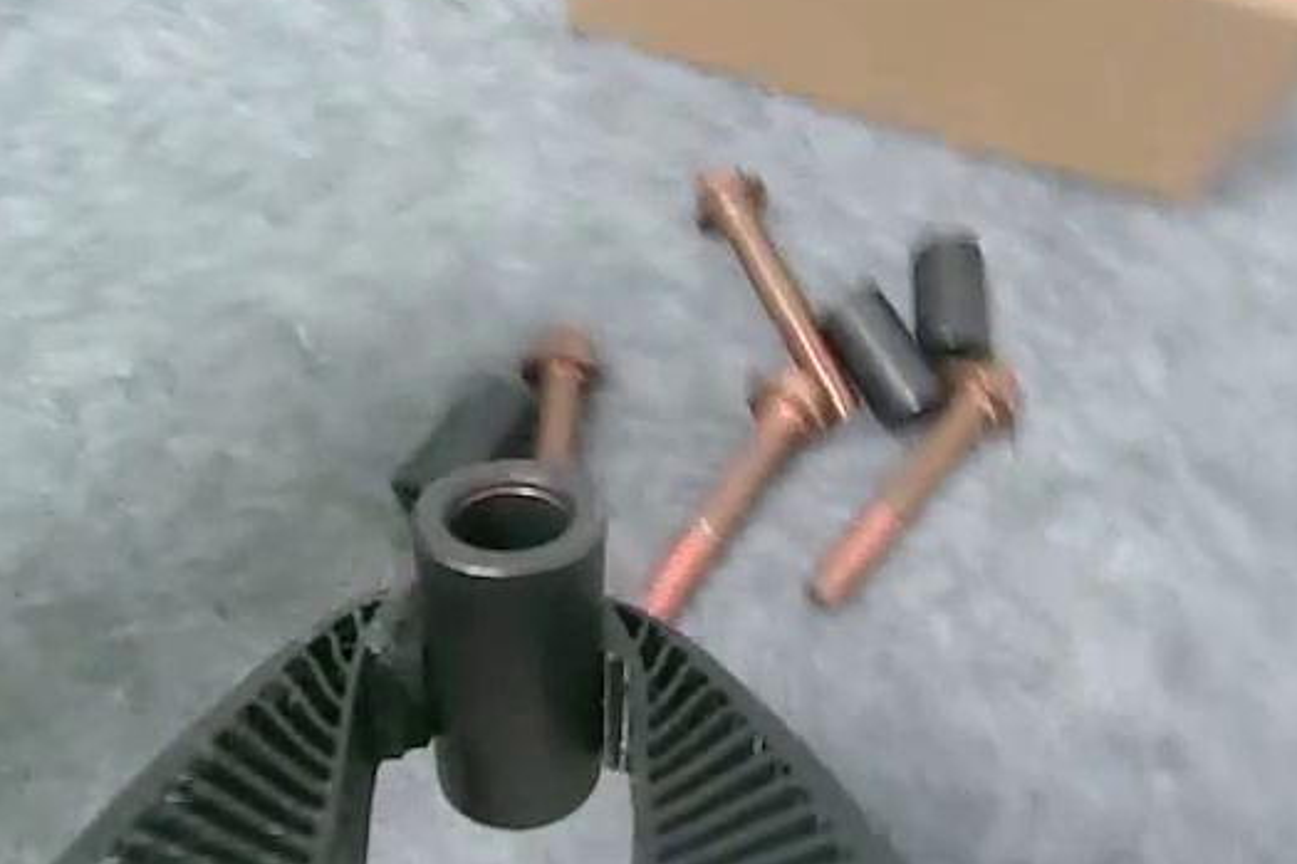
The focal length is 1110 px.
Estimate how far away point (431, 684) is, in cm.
12.0
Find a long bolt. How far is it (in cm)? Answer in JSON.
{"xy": [788, 407], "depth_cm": 26.3}
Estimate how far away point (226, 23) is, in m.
0.33
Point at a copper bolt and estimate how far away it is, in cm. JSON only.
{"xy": [981, 407], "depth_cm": 26.9}
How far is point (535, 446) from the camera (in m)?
0.26
